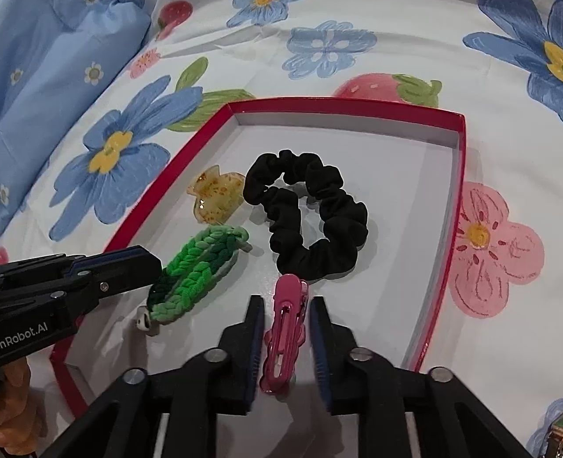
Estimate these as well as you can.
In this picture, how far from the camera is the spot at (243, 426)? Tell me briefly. Approximately 10.9 cm.
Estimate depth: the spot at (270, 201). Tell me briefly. Roughly 16.3 cm from the viewpoint.
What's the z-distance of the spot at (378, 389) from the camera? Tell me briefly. About 6.1 cm from the camera.
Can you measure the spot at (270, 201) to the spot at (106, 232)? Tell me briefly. About 17.9 cm apart.
